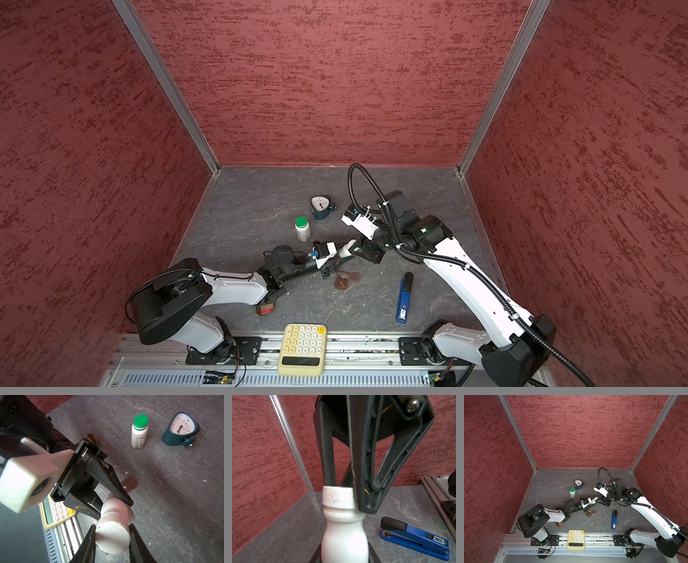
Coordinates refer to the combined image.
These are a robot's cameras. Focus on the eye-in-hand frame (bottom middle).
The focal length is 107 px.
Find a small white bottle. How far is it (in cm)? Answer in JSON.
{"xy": [344, 542], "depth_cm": 6.4}
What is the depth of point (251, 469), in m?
0.498
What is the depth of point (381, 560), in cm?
26.5
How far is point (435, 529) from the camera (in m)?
0.298
